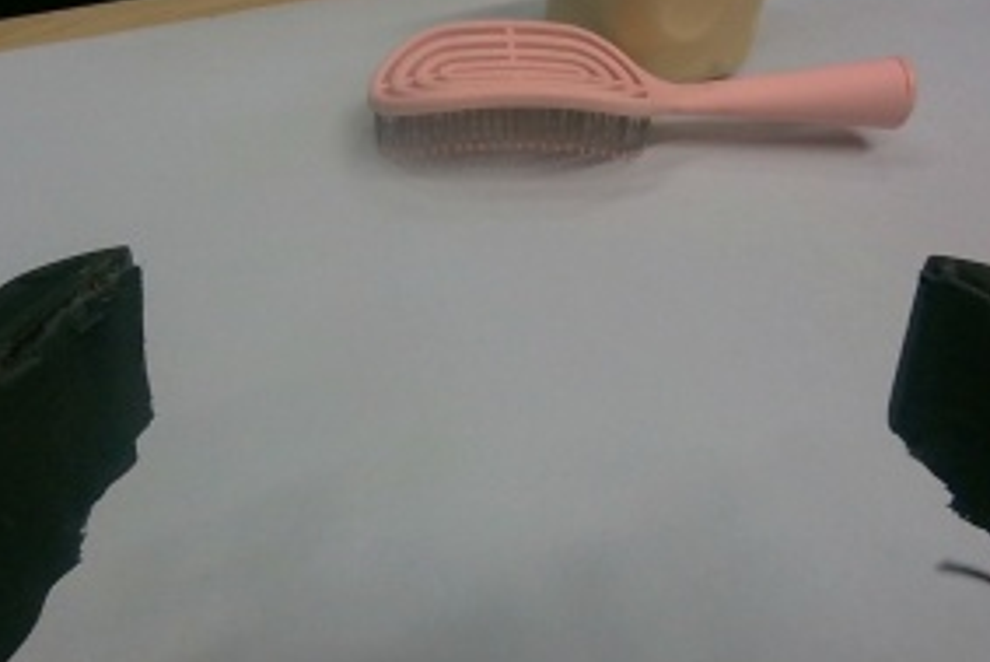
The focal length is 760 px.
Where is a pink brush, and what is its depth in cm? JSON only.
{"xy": [491, 85], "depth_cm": 29.1}
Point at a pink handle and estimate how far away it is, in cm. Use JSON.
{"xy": [862, 92], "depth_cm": 30.9}
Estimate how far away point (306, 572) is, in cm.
17.9
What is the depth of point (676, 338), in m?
0.240
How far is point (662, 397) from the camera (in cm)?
22.1
